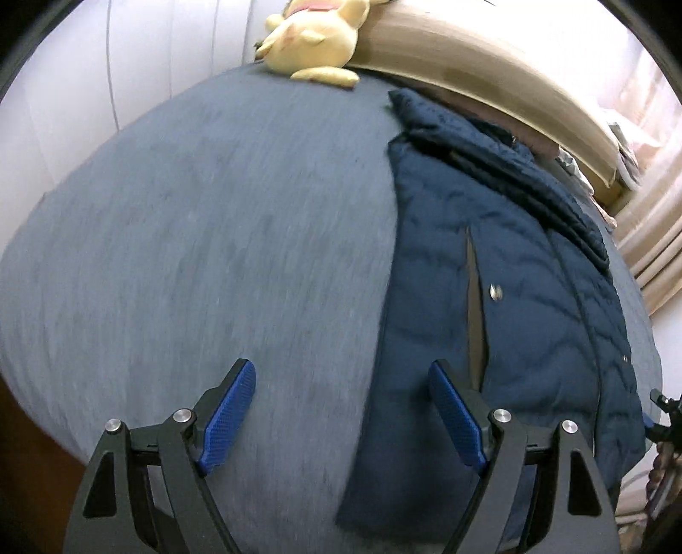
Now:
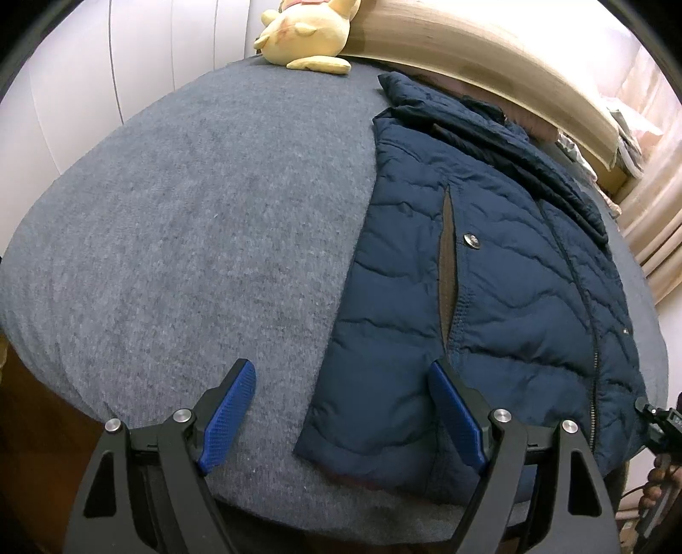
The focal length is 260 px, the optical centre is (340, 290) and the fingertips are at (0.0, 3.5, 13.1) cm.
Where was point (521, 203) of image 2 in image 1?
[534, 237]
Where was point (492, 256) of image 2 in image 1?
[513, 305]
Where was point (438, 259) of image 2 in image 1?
[467, 316]
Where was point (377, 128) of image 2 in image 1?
[394, 155]
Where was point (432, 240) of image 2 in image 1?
[461, 296]
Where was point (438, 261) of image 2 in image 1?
[467, 319]
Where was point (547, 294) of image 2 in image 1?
[560, 340]
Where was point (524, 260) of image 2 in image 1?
[540, 306]
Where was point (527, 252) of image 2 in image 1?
[542, 297]
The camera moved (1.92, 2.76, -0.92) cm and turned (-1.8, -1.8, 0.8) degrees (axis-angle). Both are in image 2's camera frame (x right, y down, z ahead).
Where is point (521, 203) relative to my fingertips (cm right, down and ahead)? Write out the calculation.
Match in image 1: (534, 237)
Lens distortion: too large to triangulate
Depth by eye ≈ 20.6 cm
Right of the camera ≈ 18.5 cm
Down from the camera ≈ -8.9 cm
From the fingertips = (right, down, depth) - fingertips = (18.5, -8.9, 20.6) - (0.0, 3.5, 13.1) = (18.5, -12.4, 7.5) cm
Between the fingers? no
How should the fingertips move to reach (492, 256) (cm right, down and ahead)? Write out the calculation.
Match in image 1: (513, 305)
Lens distortion: too large to triangulate
Depth by eye ≈ 15.5 cm
Right of the camera ≈ 10.4 cm
Down from the camera ≈ -2.3 cm
From the fingertips = (right, down, depth) - fingertips = (10.4, -2.3, 15.5) - (0.0, 3.5, 13.1) = (10.4, -5.8, 2.4) cm
Between the fingers? no
